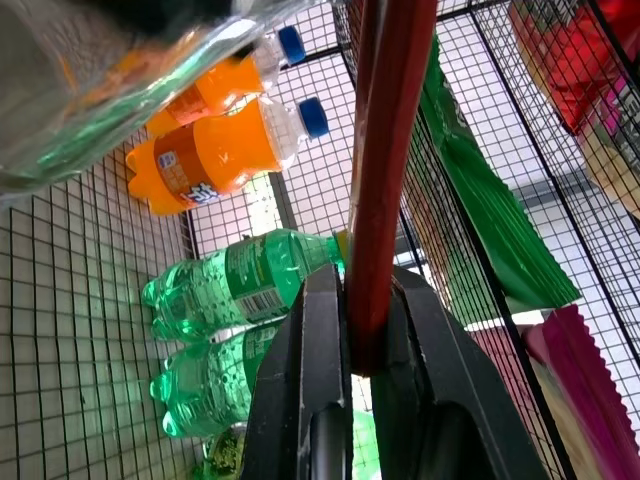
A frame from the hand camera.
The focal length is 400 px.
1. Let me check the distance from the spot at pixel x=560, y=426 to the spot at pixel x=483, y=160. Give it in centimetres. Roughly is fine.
10 cm
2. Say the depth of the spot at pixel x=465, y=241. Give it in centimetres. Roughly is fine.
17 cm
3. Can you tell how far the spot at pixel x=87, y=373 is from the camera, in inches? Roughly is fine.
9 in
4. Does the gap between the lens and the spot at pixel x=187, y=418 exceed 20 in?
Nope
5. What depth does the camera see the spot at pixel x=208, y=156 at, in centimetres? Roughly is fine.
31 cm
